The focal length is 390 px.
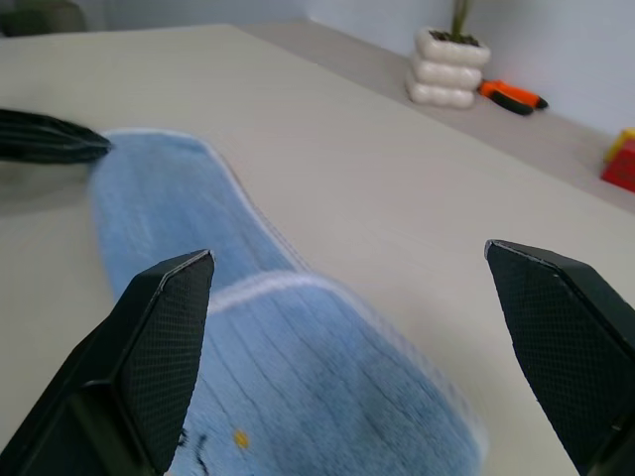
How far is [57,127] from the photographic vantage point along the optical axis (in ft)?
0.90

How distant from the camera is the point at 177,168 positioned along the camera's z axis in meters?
0.33

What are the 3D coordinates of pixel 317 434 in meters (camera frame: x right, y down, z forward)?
(0.002, 0.085, 0.168)

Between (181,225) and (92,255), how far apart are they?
0.06 metres

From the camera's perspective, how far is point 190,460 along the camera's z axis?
16.2 cm

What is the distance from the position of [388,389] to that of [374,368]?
1.2cm

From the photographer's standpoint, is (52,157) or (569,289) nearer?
(569,289)

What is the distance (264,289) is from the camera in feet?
0.73

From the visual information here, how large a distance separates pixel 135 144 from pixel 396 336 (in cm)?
27.4

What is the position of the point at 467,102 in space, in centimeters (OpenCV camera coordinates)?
(21.5, -18.9, 54.7)

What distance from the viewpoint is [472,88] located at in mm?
540

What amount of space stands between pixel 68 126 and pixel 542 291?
0.32m

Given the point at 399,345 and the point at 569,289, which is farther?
the point at 399,345

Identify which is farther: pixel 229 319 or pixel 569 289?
pixel 229 319

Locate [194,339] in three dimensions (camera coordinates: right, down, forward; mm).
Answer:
(-26, 22, 86)

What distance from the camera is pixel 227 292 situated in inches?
8.70

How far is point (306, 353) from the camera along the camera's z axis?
196 mm

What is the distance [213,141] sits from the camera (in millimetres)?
381

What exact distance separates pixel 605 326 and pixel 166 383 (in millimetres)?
74

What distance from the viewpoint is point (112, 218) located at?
26.4 centimetres

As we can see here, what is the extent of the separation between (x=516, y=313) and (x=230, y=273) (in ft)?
0.57

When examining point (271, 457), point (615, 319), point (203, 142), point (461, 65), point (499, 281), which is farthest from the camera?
point (461, 65)

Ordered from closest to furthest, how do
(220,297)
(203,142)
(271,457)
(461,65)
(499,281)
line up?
(499,281) → (271,457) → (220,297) → (203,142) → (461,65)
